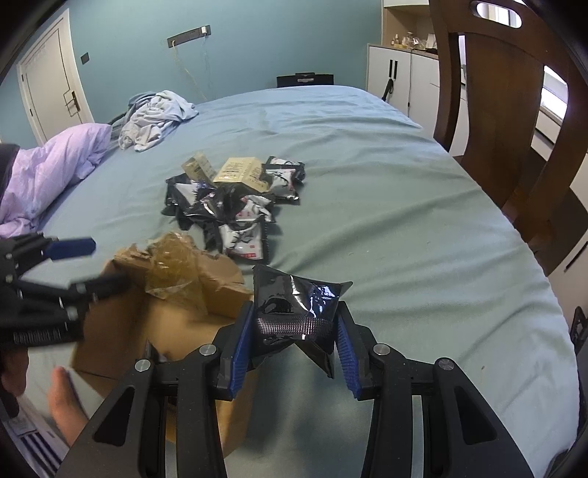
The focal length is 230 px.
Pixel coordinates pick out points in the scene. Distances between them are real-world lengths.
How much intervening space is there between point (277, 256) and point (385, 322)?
139mm

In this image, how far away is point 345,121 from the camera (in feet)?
1.652

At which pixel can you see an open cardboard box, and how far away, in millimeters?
(121,324), 198 millimeters

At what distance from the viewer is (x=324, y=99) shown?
641 millimetres

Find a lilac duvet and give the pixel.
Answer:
(47,166)

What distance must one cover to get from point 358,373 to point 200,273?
0.477ft

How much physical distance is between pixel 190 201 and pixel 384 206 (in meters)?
0.269

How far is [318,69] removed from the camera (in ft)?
4.332

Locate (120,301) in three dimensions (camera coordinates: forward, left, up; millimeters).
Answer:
(199, 193, -58)

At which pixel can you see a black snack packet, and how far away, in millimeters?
[297,305], 107 millimeters

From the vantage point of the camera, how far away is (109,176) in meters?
0.465

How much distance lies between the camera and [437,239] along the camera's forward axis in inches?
10.31

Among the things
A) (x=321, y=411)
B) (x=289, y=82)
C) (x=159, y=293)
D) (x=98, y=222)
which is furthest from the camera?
(x=289, y=82)

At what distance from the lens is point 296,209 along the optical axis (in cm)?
30.9

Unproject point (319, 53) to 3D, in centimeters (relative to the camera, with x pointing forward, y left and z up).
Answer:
(122.5, -20.1, 145.7)

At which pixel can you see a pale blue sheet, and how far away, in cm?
[404, 221], 28.4 cm

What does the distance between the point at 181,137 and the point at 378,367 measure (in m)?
0.682

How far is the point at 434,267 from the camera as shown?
237 mm

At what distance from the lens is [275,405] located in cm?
17.1

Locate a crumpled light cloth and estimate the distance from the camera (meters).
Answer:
(154, 118), 0.585 meters

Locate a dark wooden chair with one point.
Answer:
[514, 129]

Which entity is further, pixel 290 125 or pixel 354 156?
pixel 290 125
